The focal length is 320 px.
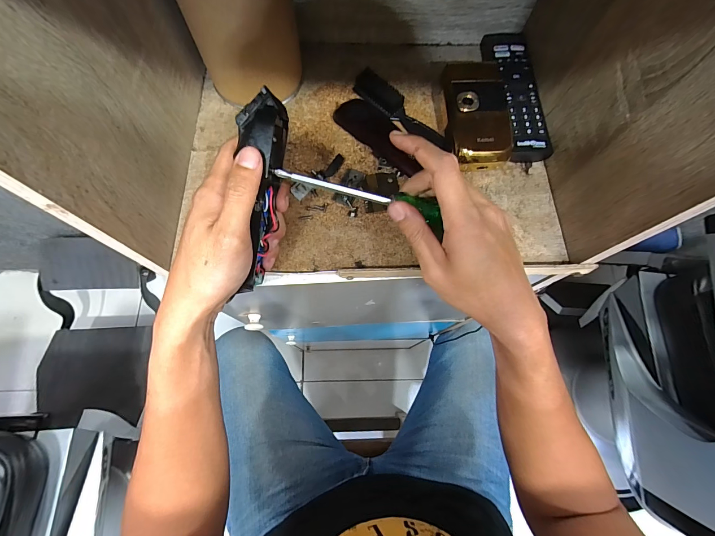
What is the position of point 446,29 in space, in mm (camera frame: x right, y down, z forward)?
(105, -283, 381)

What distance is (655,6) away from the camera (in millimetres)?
221

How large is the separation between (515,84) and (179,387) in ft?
1.473

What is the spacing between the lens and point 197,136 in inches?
13.65

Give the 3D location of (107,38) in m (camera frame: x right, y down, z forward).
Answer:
(-0.172, -0.158, 0.221)

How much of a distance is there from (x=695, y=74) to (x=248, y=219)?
30.2cm

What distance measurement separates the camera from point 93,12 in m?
0.209

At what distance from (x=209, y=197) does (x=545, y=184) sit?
0.324 metres

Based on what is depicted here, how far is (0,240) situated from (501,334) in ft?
4.583

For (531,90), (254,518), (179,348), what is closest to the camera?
(179,348)

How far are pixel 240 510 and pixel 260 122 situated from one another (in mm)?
536

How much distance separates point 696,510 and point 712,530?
0.025m

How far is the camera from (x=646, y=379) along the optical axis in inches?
25.19

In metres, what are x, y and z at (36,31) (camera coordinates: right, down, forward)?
(-0.170, -0.125, 0.170)

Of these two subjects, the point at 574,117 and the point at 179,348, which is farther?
the point at 574,117

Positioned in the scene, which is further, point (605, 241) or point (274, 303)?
point (274, 303)

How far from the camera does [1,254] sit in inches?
40.96

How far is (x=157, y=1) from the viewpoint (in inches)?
10.98

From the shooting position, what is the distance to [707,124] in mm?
190

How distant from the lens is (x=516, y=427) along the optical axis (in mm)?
309

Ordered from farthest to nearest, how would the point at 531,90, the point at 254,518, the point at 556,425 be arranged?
1. the point at 254,518
2. the point at 531,90
3. the point at 556,425

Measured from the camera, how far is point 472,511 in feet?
1.456

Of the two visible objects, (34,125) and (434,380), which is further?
(434,380)
